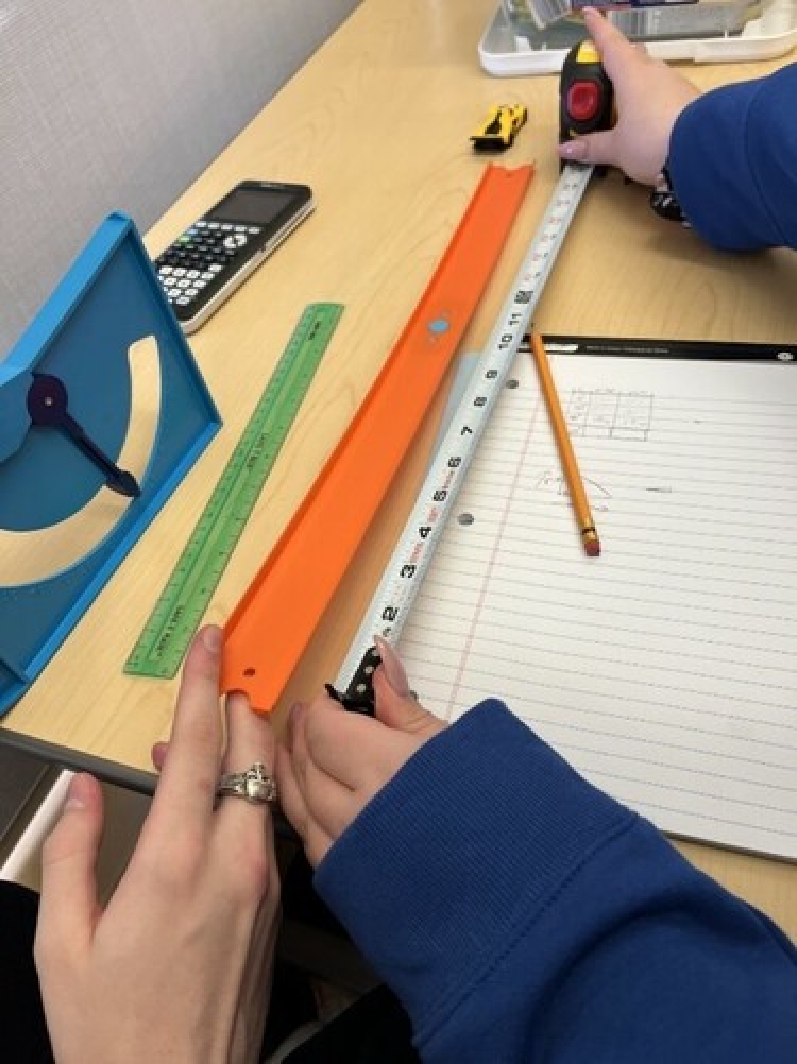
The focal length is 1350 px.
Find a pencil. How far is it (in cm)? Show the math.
Pixel: (566, 451)
Endpoints: (534, 334), (596, 557)
Span in the image = √((596 - 534)² + (557 - 334)²) = 231 px
Real span ≈ 15.1 cm
Distance = focal length · real span / span in the image = 1350 · 15.1 / 231 = 88.2 cm
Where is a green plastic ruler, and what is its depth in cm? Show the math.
Pixel: (232, 500)
Endpoints: (147, 674), (330, 304)
Span in the image = √((330 - 147)² + (674 - 304)²) = 413 px
Real span ≈ 29.3 cm
Distance = focal length · real span / span in the image = 1350 · 29.3 / 413 = 95.8 cm
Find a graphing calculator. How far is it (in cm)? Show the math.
Pixel: (228, 247)
Endpoints: (171, 302), (307, 185)
Span in the image = √((307 - 171)² + (302 - 185)²) = 179 px
Real span ≈ 15.5 cm
Distance = focal length · real span / span in the image = 1350 · 15.5 / 179 = 116.9 cm
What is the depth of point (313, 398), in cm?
102.4
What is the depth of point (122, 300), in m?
0.924
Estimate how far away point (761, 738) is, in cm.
77.3
